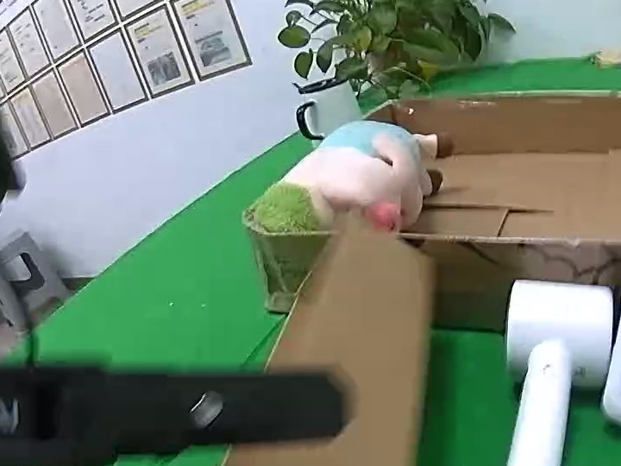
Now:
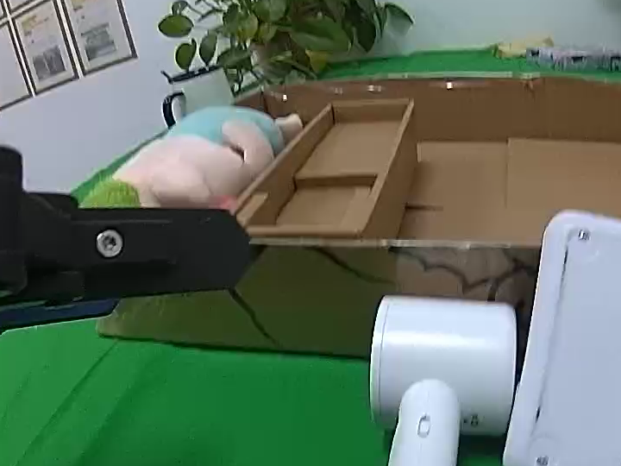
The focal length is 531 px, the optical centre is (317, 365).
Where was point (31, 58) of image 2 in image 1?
[146, 63]
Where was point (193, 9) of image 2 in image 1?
[308, 20]
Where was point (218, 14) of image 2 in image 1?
[332, 25]
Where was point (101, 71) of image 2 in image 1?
[217, 76]
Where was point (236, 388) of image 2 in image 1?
hidden
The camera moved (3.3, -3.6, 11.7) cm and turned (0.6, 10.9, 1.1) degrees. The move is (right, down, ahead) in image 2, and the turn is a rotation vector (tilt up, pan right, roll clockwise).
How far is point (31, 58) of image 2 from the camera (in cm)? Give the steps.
Same point in image 1: (146, 63)
Lens distortion: too large to triangulate
Depth by eye ≈ 146.5 cm
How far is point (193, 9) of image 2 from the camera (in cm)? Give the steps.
Same point in image 1: (308, 20)
Lens distortion: too large to triangulate
Depth by eye ≈ 108.4 cm
